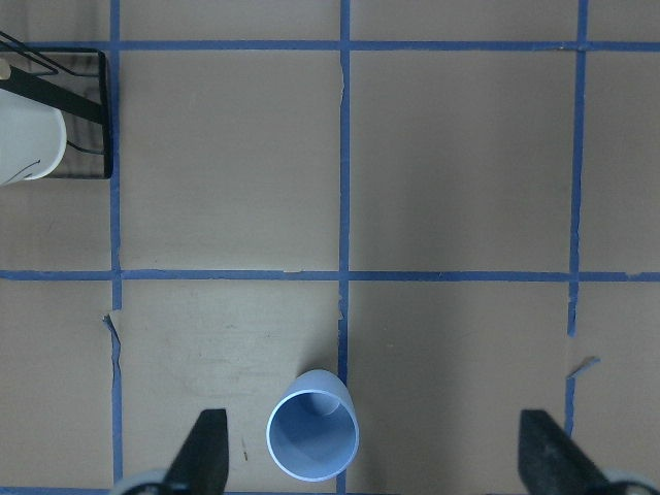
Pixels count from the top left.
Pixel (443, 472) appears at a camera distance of 51 cm.
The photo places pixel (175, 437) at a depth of 52 cm.
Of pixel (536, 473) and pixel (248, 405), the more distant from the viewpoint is pixel (248, 405).
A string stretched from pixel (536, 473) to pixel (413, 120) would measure 42 cm.
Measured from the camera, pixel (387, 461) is 51 cm away.
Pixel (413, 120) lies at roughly 50 cm from the camera.
